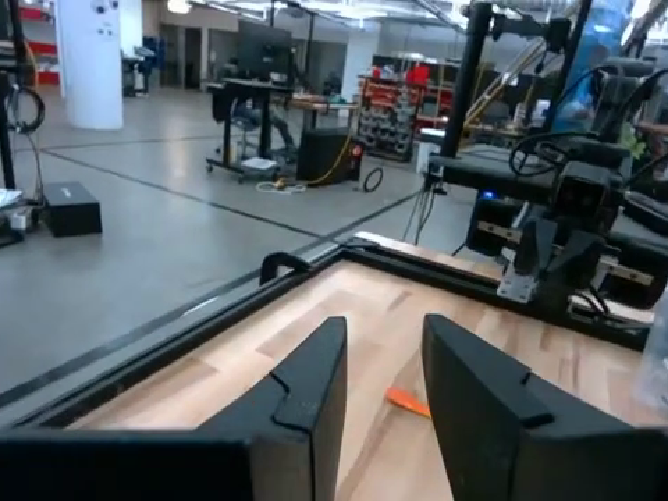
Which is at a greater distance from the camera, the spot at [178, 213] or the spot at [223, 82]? spot at [223, 82]
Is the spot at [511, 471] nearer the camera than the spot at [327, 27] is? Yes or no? yes
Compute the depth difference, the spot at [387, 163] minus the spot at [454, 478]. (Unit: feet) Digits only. 21.7
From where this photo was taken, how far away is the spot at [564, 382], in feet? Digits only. 1.8
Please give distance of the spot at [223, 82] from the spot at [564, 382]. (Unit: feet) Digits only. 16.8
